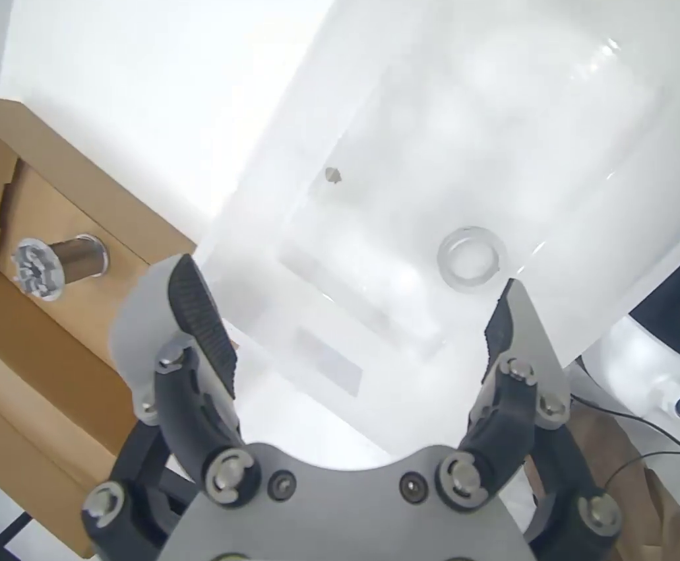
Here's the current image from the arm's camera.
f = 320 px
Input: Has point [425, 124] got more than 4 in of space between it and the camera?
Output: Yes.
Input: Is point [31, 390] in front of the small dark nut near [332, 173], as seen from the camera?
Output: No.
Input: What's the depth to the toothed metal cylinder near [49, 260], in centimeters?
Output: 23.3
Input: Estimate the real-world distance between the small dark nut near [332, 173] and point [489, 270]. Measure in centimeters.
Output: 14.0
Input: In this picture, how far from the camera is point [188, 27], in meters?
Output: 0.211
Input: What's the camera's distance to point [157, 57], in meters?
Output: 0.222
